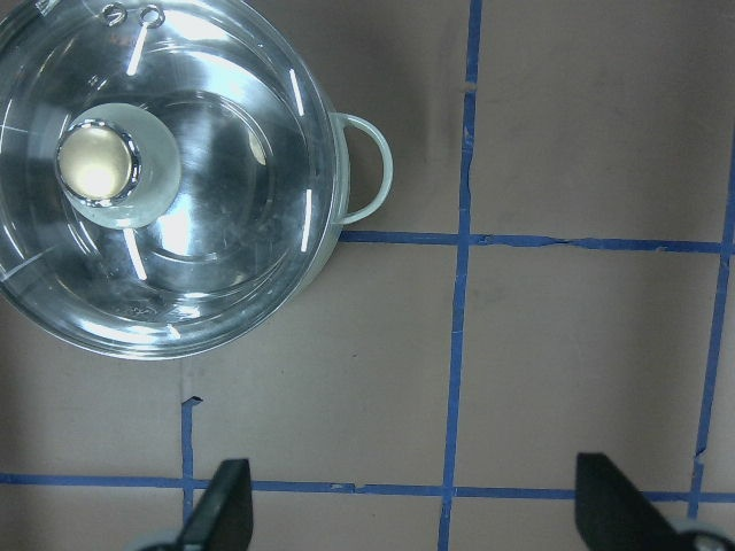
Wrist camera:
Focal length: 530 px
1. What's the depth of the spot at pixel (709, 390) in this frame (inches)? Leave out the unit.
19.2
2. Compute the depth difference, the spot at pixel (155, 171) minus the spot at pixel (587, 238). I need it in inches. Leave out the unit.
-7.1
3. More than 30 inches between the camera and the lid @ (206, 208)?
no
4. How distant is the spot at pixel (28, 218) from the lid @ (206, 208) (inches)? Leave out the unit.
4.5
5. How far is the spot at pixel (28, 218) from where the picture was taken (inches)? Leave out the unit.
14.0
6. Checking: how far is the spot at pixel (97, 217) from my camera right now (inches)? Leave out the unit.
11.6
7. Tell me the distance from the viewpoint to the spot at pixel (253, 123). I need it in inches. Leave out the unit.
15.0
